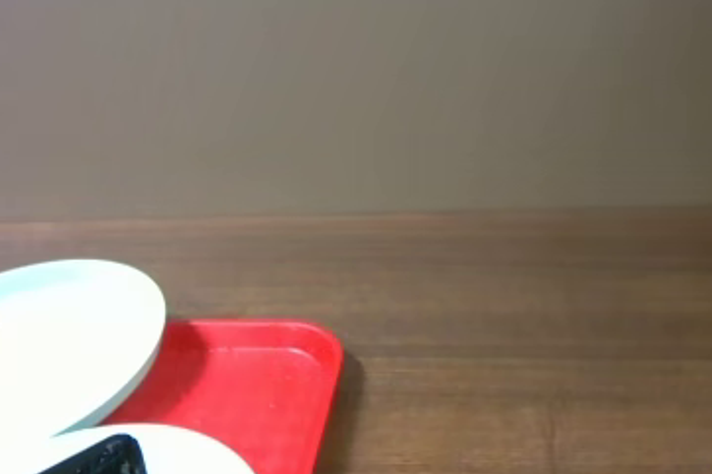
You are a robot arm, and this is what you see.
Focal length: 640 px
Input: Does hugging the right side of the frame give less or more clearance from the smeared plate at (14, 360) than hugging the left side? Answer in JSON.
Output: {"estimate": "more"}
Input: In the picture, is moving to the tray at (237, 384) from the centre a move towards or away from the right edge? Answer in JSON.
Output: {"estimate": "away from"}
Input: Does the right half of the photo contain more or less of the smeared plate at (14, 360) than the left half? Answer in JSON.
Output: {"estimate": "less"}
